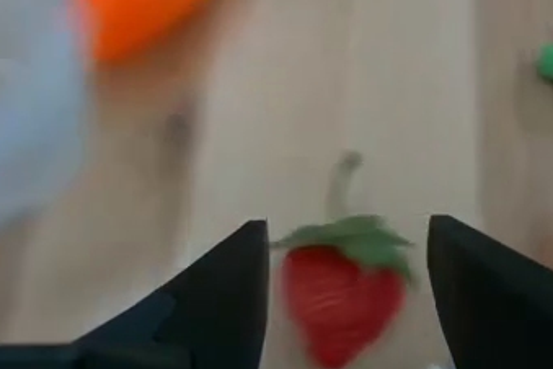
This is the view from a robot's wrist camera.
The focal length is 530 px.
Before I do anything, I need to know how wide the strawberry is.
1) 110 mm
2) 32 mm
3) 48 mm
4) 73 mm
2) 32 mm

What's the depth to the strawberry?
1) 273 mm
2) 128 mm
2) 128 mm

